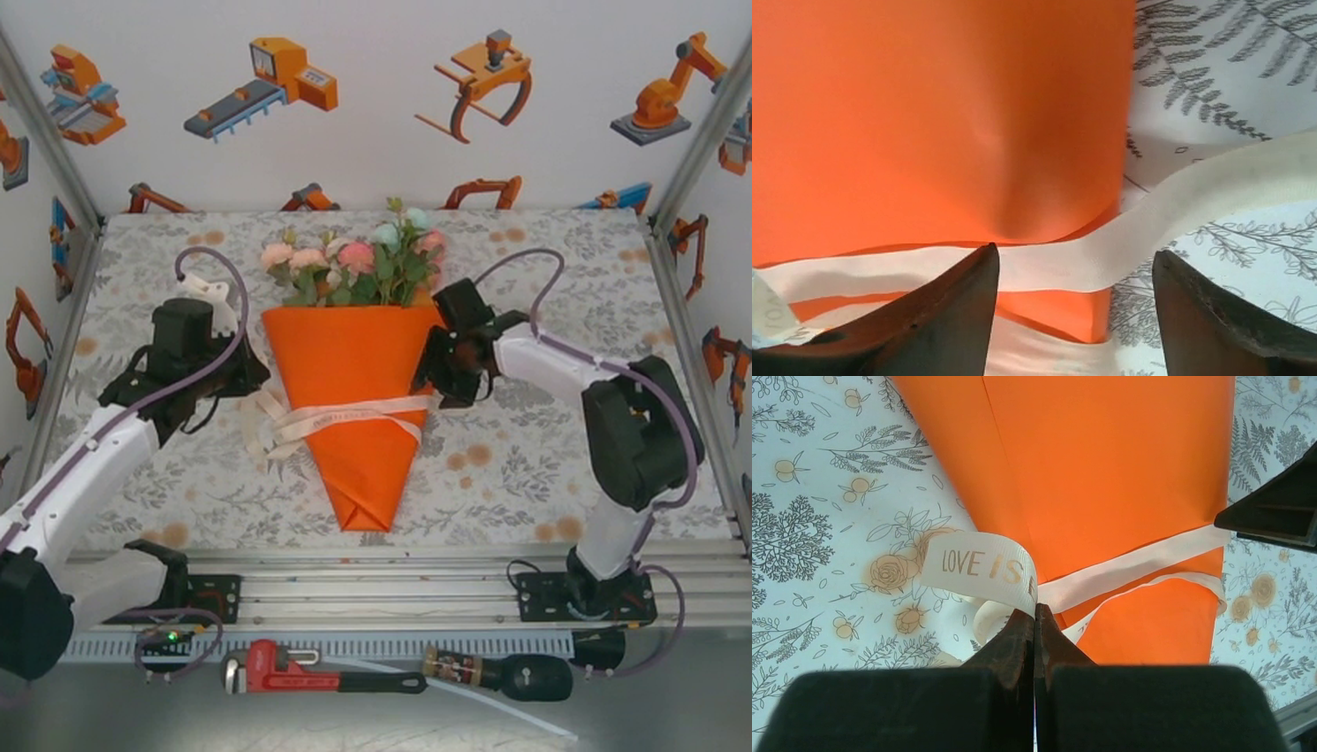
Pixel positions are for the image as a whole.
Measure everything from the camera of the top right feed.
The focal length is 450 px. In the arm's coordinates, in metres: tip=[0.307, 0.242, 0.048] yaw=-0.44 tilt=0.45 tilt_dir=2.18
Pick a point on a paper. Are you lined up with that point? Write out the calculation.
Paper: at (917, 76)
Spot straight below the gripper: (1083, 244)
Offset right in the image ≈ -0.051 m
Offset up in the image ≈ 0.054 m
Image right, in the arm's axes = (cos(yaw), sin(yaw)) = (cos(-0.44), sin(-0.44)) = (0.905, -0.426)
Image up, in the arm's axes = (-sin(yaw), cos(yaw)) = (0.426, 0.905)
Move = offset right × image right + offset up × image up = -0.051 × (0.905, -0.426) + 0.054 × (0.426, 0.905) = (-0.023, 0.071) m
New position = tip + move = (0.307, 0.242) + (-0.023, 0.071) = (0.284, 0.313) m
Length of the move = √((-0.023)² + 0.071²) = 0.075 m
Lined up (within 0.02 m)? 0.075 ≥ 0.02, so no
